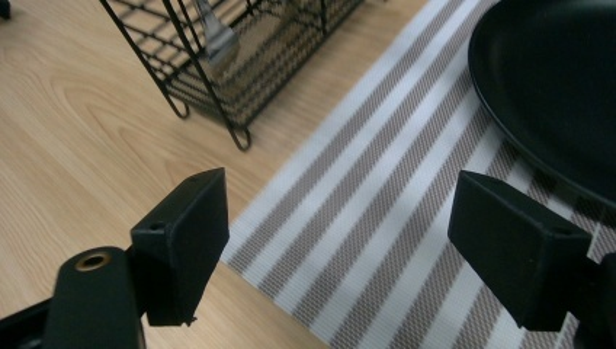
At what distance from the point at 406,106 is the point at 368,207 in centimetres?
8.2

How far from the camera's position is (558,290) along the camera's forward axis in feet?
0.219

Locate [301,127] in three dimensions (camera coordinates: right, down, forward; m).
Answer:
(-0.004, -0.034, 0.221)

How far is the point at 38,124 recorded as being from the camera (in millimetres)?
260

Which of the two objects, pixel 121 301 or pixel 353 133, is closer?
pixel 121 301

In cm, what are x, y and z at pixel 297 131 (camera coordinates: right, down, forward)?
(-0.7, -3.0, 22.0)

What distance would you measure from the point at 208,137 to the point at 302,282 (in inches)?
4.92

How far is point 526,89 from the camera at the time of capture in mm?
201

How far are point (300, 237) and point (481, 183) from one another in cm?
10.9

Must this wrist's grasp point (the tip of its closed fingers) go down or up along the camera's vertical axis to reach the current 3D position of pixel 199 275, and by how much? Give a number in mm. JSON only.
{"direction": "down", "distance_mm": 17}

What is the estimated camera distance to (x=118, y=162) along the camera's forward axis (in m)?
0.226

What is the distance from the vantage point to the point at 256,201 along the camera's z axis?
0.194m

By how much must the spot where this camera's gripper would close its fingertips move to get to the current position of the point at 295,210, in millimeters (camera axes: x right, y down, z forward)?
(-16, 12, 75)

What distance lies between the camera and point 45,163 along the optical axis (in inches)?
9.25

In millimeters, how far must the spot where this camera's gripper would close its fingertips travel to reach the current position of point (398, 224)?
78

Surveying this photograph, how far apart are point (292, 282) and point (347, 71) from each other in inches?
6.42

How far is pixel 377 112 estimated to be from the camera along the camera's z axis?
0.719 feet

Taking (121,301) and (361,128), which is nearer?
(121,301)

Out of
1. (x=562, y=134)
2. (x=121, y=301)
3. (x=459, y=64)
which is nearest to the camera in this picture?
(x=121, y=301)

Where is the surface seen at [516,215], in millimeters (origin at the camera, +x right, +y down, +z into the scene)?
(49, 9, 73)

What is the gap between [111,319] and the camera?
0.048 m

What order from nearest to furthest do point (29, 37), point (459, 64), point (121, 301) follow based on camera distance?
1. point (121, 301)
2. point (459, 64)
3. point (29, 37)

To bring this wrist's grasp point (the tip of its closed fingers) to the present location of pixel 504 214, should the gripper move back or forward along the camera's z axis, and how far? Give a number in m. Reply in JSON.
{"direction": "back", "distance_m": 0.035}

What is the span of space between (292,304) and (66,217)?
16.3 centimetres

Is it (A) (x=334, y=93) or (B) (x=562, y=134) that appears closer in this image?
(B) (x=562, y=134)

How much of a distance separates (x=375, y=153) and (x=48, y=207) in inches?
8.79

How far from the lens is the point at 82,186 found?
8.61 inches
